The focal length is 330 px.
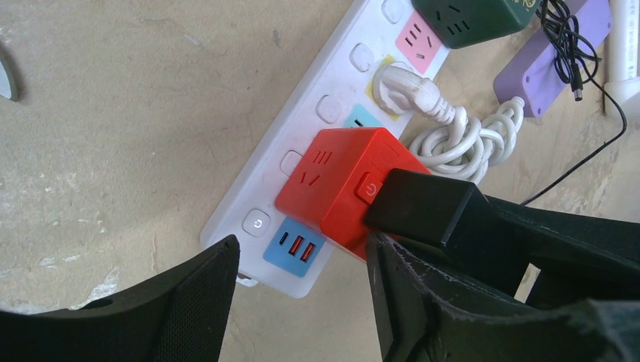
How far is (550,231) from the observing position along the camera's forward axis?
0.422 feet

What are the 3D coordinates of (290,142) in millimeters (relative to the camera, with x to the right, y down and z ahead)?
(-21, -25, 195)

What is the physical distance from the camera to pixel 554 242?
13.1 centimetres

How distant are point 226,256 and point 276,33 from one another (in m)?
0.155

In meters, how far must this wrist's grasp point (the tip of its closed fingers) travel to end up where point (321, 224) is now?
0.008

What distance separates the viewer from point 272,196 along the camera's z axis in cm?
19.6

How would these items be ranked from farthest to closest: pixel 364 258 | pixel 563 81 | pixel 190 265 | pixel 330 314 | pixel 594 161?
pixel 594 161 > pixel 563 81 > pixel 330 314 > pixel 364 258 > pixel 190 265

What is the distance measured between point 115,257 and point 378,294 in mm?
154

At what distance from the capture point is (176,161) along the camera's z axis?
196 mm

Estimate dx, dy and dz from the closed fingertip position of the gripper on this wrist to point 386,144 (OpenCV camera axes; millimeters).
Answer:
(38, -43, 8)

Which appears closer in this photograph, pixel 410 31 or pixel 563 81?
pixel 410 31

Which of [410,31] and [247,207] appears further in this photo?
[410,31]

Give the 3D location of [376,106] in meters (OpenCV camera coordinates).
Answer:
(0.036, -0.053, 0.222)

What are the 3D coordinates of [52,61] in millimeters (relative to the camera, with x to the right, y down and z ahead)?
(-139, -62, 163)

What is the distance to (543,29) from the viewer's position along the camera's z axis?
30.0cm

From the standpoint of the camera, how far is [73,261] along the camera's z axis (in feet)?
0.587

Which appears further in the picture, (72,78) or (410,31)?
(410,31)

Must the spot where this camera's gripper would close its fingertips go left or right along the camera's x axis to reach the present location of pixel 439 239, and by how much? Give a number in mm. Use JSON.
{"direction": "right", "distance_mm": 50}

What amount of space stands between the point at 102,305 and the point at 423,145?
0.737ft

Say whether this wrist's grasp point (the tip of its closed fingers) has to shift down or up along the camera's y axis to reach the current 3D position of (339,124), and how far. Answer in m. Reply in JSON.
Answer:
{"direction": "up", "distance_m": 0.062}

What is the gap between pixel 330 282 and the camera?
0.854 ft

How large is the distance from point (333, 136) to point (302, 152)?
26 millimetres

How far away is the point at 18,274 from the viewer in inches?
6.64

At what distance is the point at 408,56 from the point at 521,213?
0.140 metres

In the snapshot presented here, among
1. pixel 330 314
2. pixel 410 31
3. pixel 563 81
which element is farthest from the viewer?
pixel 563 81

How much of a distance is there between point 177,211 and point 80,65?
0.094 meters

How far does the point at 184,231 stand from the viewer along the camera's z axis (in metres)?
0.204
